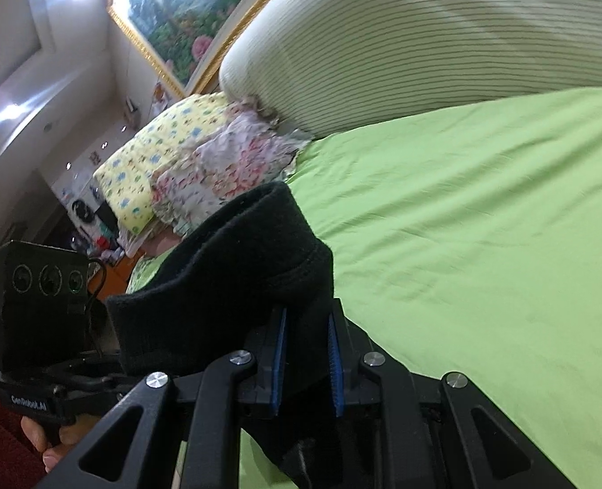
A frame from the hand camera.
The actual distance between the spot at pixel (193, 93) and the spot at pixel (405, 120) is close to 44.3 in.
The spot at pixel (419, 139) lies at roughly 13.7 in from the camera.
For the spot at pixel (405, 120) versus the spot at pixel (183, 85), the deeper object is the spot at pixel (183, 85).
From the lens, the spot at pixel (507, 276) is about 7.0 in away.
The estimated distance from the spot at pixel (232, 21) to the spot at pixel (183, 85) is 22.9 in.
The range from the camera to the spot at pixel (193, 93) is 43.4 in.
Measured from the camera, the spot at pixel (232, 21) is 25.5 in away.
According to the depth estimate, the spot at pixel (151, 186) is 24.9 in from the camera.
